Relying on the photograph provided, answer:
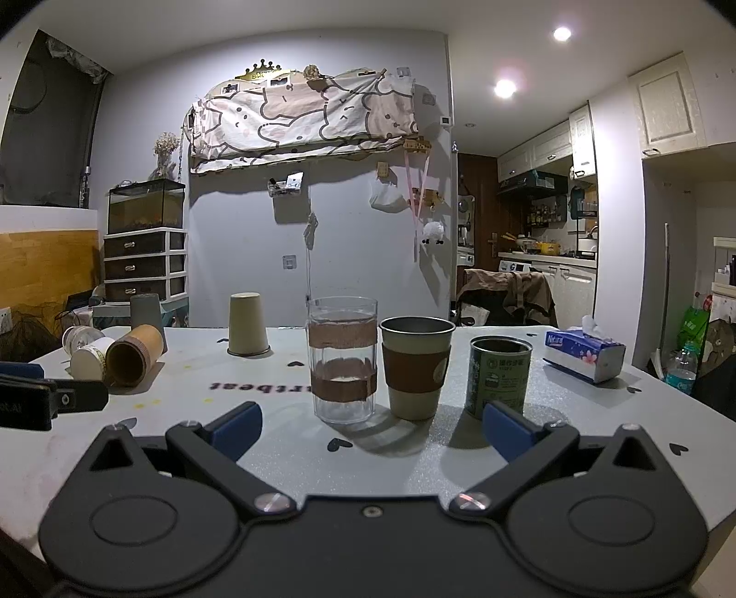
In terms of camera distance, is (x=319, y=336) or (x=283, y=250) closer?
(x=319, y=336)

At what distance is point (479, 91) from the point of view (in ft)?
5.662

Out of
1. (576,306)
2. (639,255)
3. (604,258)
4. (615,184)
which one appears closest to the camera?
(639,255)

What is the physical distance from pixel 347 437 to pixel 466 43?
175.4 cm

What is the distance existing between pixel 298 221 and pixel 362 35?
2.995ft

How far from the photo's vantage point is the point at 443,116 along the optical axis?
121.2 centimetres

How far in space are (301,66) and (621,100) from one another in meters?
1.657

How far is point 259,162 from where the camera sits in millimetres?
1188

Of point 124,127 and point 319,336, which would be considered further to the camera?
point 124,127

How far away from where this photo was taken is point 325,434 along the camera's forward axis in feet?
1.082

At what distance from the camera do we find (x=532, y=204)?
3.203 meters

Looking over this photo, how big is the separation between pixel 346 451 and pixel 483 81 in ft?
6.889

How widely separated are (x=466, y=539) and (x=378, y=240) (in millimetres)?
1315

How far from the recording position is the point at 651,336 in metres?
1.373

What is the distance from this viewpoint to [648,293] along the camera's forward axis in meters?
1.329

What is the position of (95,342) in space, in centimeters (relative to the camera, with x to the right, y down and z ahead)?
(-42.9, 3.6, 39.3)

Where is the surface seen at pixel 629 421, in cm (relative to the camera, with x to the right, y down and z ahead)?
(30.2, 12.2, 31.0)

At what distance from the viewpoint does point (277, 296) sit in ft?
4.403

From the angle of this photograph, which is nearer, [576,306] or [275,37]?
[275,37]

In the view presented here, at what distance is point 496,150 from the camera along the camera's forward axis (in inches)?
114.54

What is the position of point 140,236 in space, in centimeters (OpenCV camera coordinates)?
(-88.9, -31.2, 104.7)

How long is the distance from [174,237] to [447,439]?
1.273 m

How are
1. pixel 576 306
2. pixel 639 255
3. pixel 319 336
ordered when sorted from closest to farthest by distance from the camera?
1. pixel 319 336
2. pixel 639 255
3. pixel 576 306
